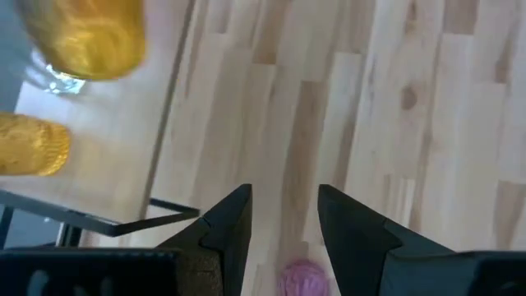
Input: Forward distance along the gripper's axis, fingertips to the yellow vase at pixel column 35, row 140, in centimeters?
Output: 15.1
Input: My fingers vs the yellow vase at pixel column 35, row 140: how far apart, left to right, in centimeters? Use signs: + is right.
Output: -23.8
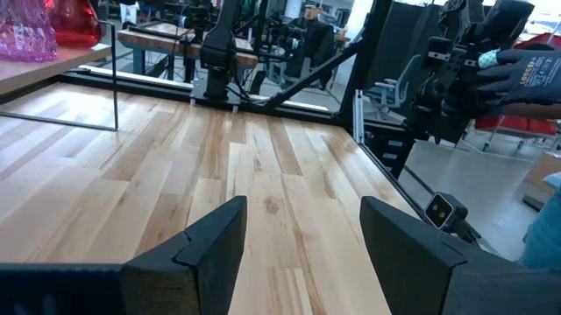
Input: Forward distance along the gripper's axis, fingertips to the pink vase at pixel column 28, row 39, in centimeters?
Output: 21.3
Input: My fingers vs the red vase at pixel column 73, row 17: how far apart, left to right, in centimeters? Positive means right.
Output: -28.8
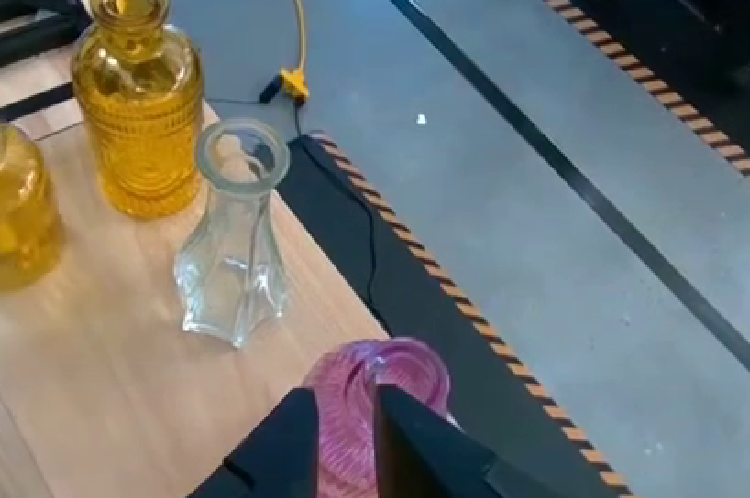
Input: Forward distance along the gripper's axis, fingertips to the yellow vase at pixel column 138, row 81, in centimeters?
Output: 20.0
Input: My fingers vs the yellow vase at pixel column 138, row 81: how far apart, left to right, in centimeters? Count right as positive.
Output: -8.2
